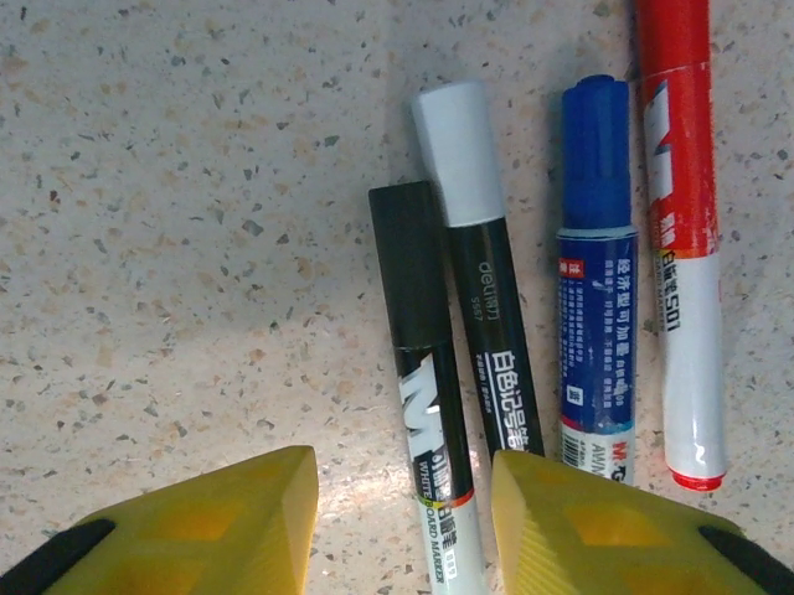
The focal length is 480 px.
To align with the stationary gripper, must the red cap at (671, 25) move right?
no
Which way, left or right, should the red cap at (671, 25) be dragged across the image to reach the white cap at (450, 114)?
left
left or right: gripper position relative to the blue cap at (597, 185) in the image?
left
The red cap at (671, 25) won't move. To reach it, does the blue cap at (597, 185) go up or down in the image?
up
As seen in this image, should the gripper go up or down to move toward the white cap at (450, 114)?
up
